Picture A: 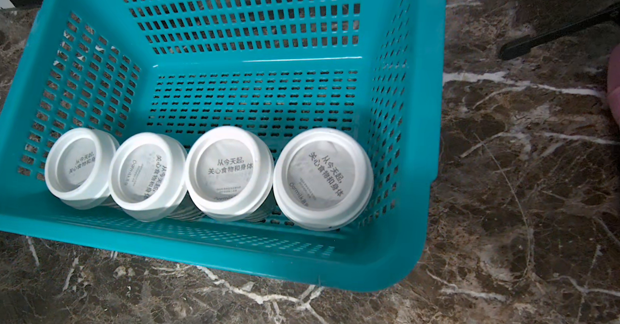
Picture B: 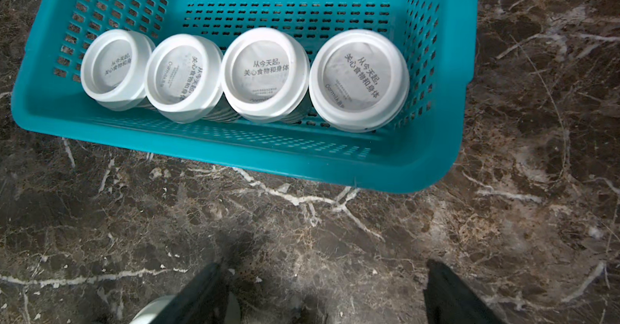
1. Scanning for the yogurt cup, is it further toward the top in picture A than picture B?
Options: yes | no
no
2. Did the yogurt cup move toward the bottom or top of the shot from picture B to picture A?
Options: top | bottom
bottom
